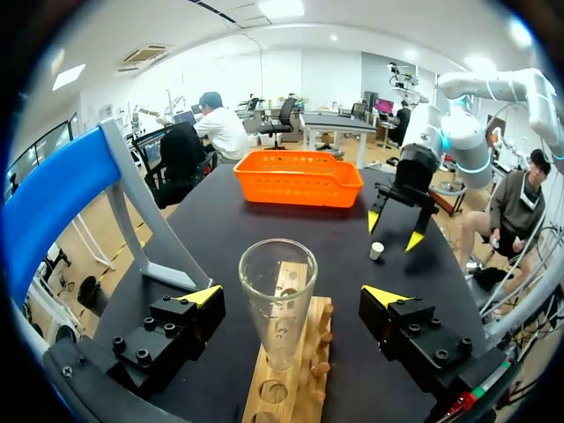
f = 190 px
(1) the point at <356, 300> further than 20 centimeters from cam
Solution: Yep
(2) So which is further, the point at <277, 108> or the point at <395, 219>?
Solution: point at <277, 108>
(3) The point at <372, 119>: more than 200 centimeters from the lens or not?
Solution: Yep
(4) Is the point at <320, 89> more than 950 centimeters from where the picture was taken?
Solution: Nope
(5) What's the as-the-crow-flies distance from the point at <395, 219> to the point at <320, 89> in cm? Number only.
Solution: 500.8
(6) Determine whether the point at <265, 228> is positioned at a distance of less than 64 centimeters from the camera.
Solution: Yep
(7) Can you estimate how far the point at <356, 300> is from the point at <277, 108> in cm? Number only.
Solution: 410.3
